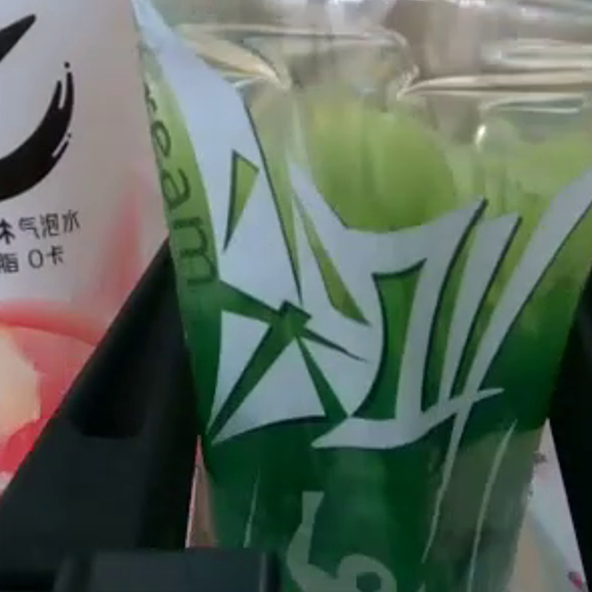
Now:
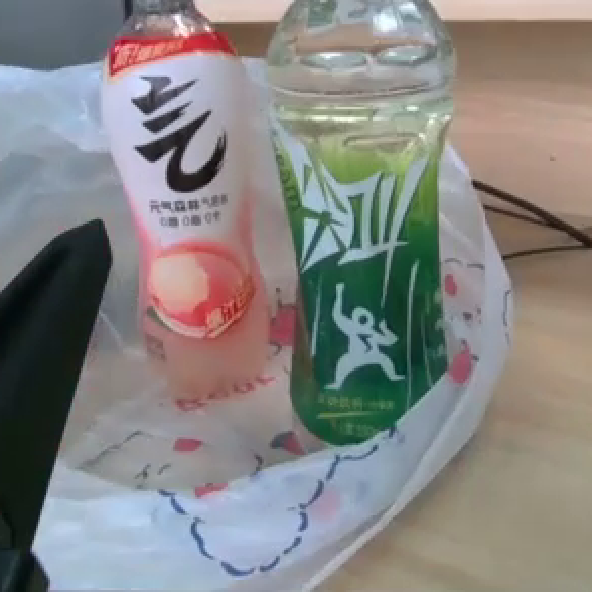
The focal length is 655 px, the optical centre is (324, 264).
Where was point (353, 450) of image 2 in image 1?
out of view
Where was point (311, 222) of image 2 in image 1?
[244, 326]
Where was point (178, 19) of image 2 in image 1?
out of view
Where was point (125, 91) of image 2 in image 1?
out of view
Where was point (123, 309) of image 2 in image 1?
out of view
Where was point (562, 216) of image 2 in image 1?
out of view
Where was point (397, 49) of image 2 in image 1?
out of view
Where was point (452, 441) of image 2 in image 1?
out of view
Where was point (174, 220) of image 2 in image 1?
out of view
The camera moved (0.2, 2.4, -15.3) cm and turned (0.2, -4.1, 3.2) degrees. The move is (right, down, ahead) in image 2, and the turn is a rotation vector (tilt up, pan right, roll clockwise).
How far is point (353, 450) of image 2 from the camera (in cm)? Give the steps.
Same point in image 1: out of view, so can't triangulate
Estimated depth ~ 23.1 cm
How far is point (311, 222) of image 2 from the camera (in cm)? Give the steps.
Same point in image 1: (244, 326)
Lens distortion: small
Without the rotation = (244, 326) rotated by (-0.2, 4.1, -3.2) degrees = (295, 331)
Disparity in y = 331 - 222 = 109 px
Pixels from centre = 331 - 264 = 67 px
Depth = (focal length * move down - pixels from centre * move ahead) / disparity = (655 * 2.4 - 67 * (-15.3)) / 109 = (1572 - (-1025.1)) / 109 = 2597.1 / 109 = 23.8 cm
